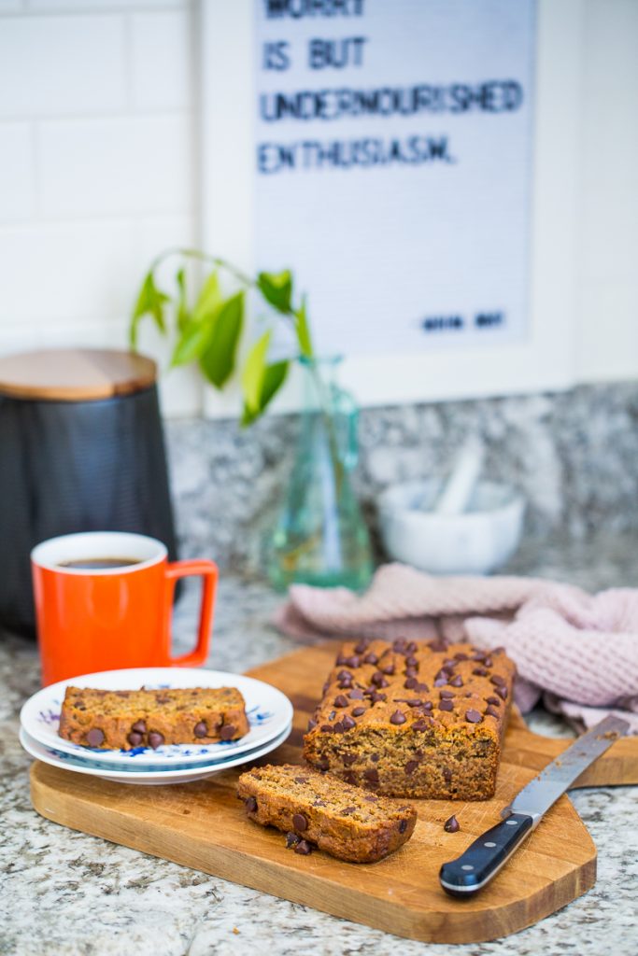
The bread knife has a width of two centimetres.
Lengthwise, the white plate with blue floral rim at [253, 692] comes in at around seventeen centimetres.
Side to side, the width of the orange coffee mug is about twelve centimetres.
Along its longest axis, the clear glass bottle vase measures eighteen centimetres.
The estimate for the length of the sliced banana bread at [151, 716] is eleven centimetres.
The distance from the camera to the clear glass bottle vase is one hundred fifty-eight centimetres.
